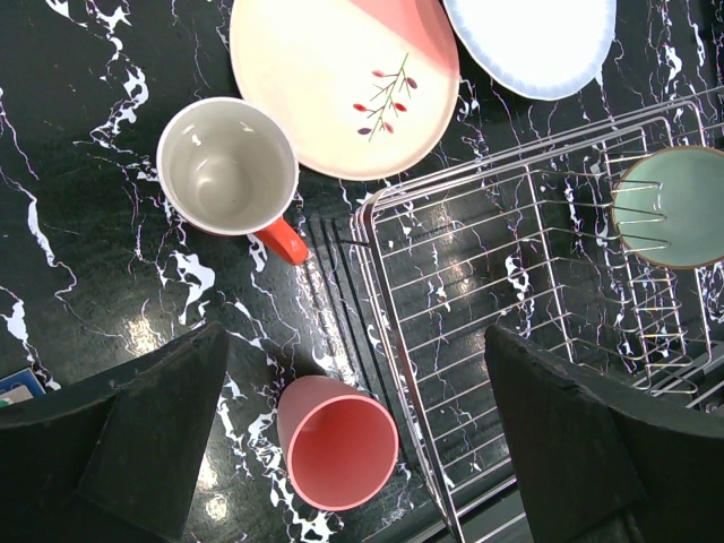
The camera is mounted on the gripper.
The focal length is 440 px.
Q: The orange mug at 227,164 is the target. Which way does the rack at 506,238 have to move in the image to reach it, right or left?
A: left
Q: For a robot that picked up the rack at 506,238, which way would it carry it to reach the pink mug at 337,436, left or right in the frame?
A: left
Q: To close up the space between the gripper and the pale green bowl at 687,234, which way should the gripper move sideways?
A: right
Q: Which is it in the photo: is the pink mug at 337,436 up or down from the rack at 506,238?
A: down
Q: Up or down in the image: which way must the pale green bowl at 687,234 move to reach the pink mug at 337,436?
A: down
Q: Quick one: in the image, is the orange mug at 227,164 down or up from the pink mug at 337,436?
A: up
